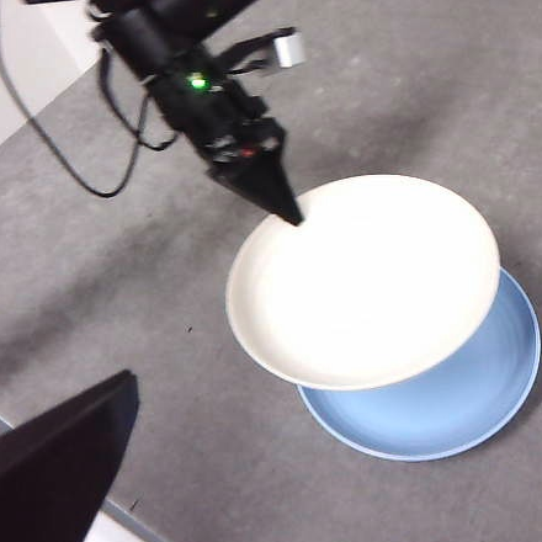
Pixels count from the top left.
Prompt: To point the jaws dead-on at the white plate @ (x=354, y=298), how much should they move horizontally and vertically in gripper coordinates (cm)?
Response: right by 0.9 cm, down by 10.9 cm

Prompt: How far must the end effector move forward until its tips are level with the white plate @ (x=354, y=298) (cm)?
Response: ~26.8 cm

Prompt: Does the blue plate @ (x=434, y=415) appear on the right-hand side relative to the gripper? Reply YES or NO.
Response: YES

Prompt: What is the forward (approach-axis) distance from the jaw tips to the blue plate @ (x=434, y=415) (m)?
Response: ~0.254 m

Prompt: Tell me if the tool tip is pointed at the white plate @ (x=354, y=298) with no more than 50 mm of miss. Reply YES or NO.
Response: NO

